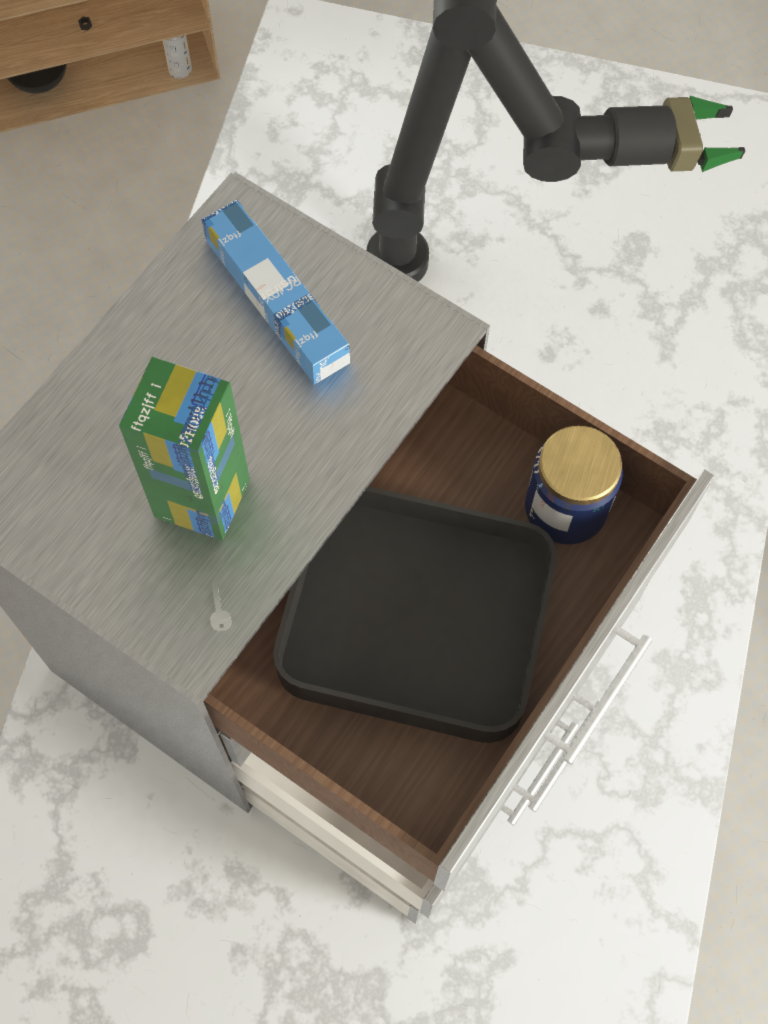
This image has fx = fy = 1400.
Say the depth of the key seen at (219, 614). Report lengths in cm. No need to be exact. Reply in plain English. About 128 cm from the camera.
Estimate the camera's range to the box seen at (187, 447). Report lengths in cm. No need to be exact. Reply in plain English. That's 113 cm.
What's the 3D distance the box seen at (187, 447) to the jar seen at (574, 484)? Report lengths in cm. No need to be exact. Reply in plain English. About 41 cm apart.
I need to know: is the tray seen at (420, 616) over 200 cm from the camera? No.
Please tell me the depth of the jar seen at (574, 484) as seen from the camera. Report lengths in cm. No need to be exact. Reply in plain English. It's 135 cm away.
